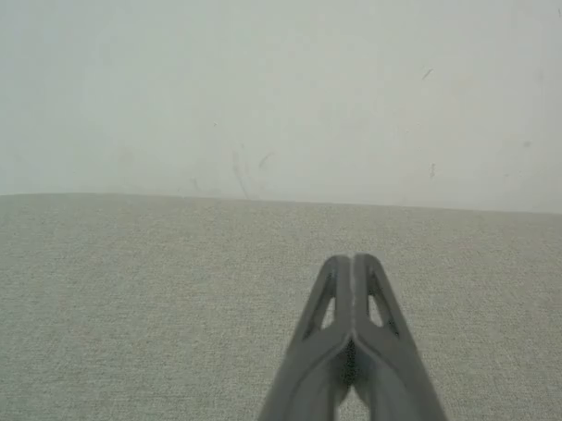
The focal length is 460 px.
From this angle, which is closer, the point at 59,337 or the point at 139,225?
the point at 59,337

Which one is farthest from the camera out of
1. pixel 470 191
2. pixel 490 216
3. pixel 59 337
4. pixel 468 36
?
pixel 470 191

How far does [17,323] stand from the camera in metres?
0.31

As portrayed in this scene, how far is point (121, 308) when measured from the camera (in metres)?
0.32

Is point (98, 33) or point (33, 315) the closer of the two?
point (33, 315)

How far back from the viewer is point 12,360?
0.28 m

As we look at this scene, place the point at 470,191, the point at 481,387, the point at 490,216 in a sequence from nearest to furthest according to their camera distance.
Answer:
the point at 481,387, the point at 490,216, the point at 470,191

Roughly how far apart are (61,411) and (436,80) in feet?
1.60

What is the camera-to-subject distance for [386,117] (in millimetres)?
566

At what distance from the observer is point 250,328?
294mm

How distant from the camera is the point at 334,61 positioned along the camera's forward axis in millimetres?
539

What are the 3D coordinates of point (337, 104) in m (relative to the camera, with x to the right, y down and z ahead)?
(0.070, -0.133, 0.565)

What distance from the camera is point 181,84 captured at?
577 millimetres

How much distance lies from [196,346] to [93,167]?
433 mm

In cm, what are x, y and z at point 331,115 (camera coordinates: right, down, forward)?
(6.4, -12.1, 57.4)

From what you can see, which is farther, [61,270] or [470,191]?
[470,191]

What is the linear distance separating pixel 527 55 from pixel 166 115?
1.485ft

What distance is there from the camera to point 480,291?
0.31 meters

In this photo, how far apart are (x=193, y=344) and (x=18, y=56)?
467 mm

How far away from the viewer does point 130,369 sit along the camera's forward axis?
271mm

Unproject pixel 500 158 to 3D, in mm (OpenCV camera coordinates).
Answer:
(296, -70, 575)

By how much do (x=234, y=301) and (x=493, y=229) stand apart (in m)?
0.24
